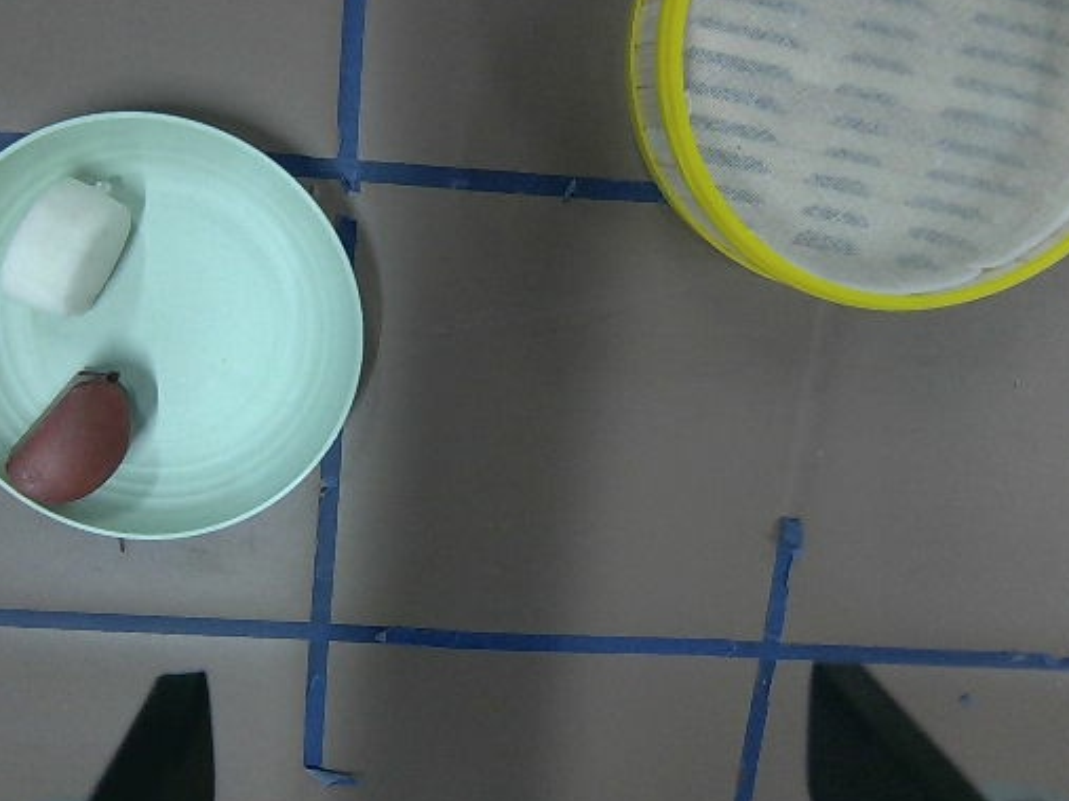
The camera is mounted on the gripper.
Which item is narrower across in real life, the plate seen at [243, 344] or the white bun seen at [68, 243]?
white bun

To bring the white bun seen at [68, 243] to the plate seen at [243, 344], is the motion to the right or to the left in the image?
right

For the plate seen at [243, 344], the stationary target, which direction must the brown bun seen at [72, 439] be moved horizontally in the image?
right

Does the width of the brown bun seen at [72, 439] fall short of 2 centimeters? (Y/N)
N

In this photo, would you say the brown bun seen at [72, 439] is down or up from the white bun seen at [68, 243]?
down

